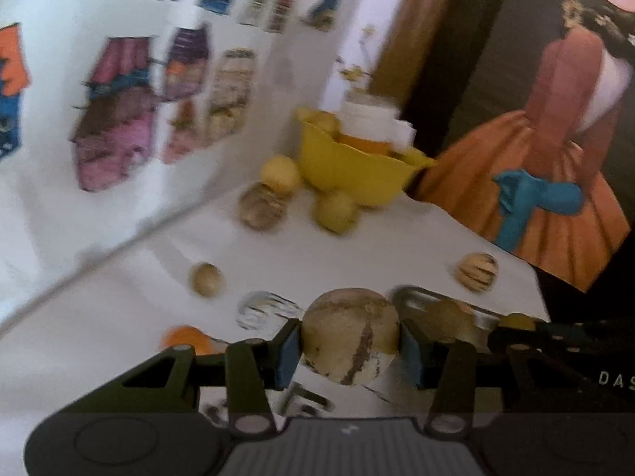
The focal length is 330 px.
(1) Which is more compact in actual size, the small round fruit @ <206, 278> or the brown stickered fruit @ <351, 331>? Format: JSON
Solution: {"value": "small round fruit"}
(2) Should the small round fruit @ <206, 278> be moved right or left so that it lands in the horizontal middle of the photo? Format: JSON
Solution: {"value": "right"}
(3) So if the small round fruit @ <206, 278> were to go to where the brown stickered fruit @ <351, 331> is, what's that move in the camera's left/right, up/down and forward/back? (in centimetres) Use signs: + is left and up and forward. Format: JSON
Solution: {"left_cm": -11.5, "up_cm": -0.8, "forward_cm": -11.9}
